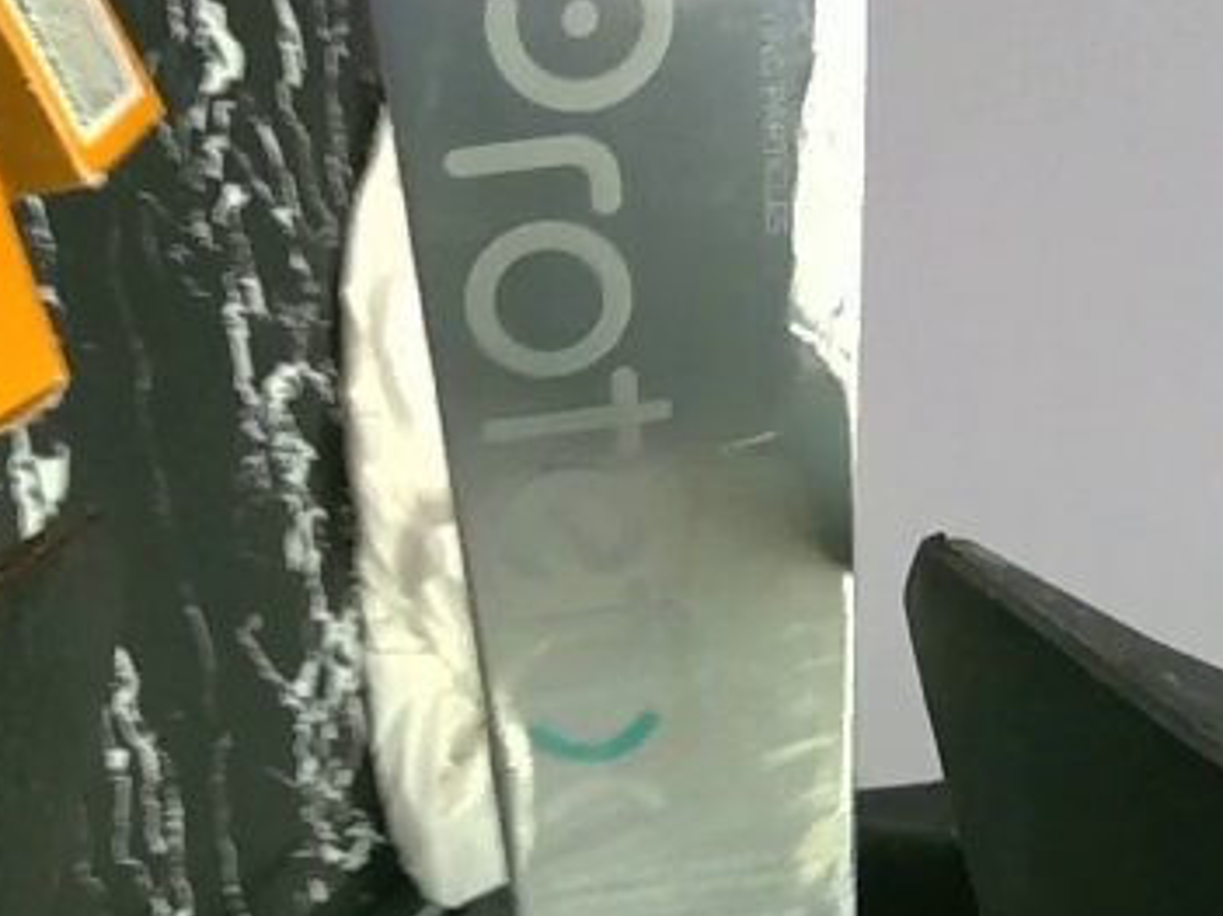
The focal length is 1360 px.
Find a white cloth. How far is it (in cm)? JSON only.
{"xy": [430, 705], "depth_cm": 61.2}
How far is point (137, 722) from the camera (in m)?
0.464
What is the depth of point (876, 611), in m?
0.800
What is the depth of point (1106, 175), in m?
0.710
